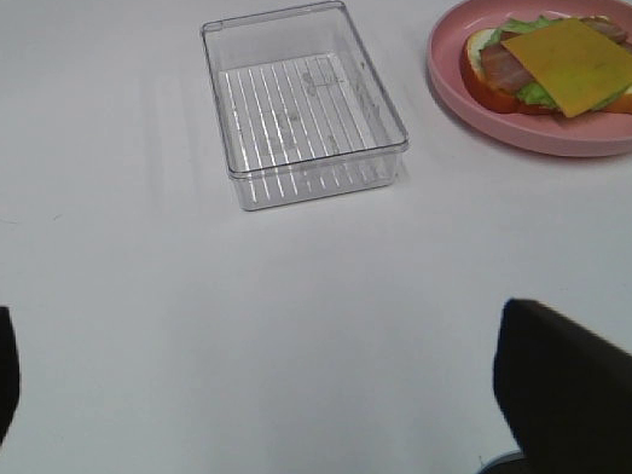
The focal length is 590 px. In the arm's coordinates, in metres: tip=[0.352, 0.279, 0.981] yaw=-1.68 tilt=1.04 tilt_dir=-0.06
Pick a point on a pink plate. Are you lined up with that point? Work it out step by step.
Pink plate: pixel (595, 134)
Going straight down, the gripper lands: below the image
Offset right in the image ≈ 0.251 m
Offset up in the image ≈ 0.277 m
Image right, in the arm's axes = (cos(yaw), sin(yaw)) = (cos(-1.68), sin(-1.68)) = (-0.109, -0.994)
Image up, in the arm's axes = (-sin(yaw), cos(yaw)) = (0.994, -0.109)
Move = offset right × image right + offset up × image up = 0.251 × (-0.109, -0.994) + 0.277 × (0.994, -0.109) = (0.248, -0.280) m
Goal = tip + move = (0.352, 0.279) + (0.248, -0.280) = (0.600, -0.001) m
Length of the move = √(0.248² + (-0.280)²) = 0.374 m
Lined up (within 0.02 m)? 0.374 ≥ 0.02, so no
